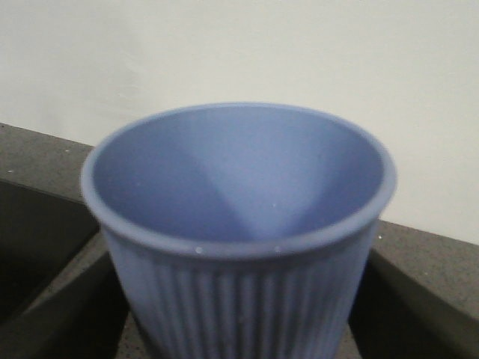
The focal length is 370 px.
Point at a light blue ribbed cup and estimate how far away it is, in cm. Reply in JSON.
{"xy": [236, 211], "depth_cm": 14.5}
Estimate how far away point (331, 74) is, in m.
0.337
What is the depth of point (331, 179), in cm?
12.5
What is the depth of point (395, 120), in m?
0.339
